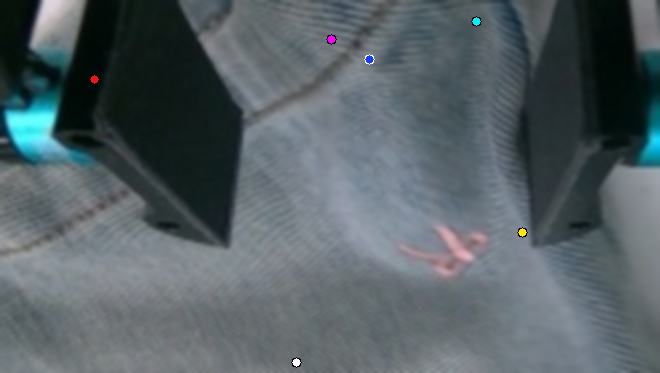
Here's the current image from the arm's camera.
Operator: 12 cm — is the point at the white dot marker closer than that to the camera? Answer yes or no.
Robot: No
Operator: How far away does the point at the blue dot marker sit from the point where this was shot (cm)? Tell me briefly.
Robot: Around 9.2 cm.
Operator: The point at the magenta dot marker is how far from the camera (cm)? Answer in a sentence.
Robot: The camera is 9.2 cm from the point at the magenta dot marker.
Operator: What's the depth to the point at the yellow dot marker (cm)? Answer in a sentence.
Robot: Its depth is about 10.9 cm.
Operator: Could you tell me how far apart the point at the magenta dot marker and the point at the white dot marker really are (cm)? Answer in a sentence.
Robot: My estimate is 8.5 cm.
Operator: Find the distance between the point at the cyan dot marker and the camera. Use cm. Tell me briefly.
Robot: Looks like 8.9 cm.
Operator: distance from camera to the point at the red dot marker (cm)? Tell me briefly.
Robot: 7.6 cm from the camera.
